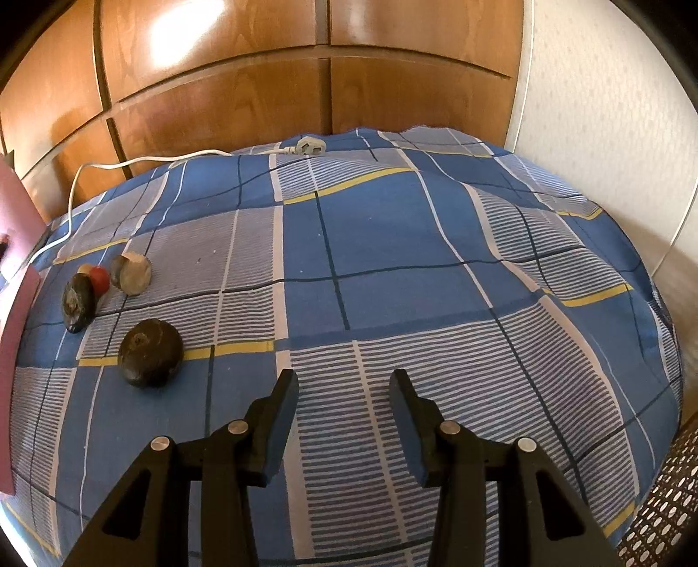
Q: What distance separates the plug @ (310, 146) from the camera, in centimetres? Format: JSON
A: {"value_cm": 28.8}
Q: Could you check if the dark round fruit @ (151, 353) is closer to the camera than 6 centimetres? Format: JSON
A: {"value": false}
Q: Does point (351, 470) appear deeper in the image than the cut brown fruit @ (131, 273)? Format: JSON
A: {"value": false}
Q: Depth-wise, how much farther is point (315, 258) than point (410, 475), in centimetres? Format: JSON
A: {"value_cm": 9.0}
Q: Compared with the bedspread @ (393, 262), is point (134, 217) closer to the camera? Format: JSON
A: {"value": false}
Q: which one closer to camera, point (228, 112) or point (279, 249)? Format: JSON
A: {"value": "point (279, 249)"}
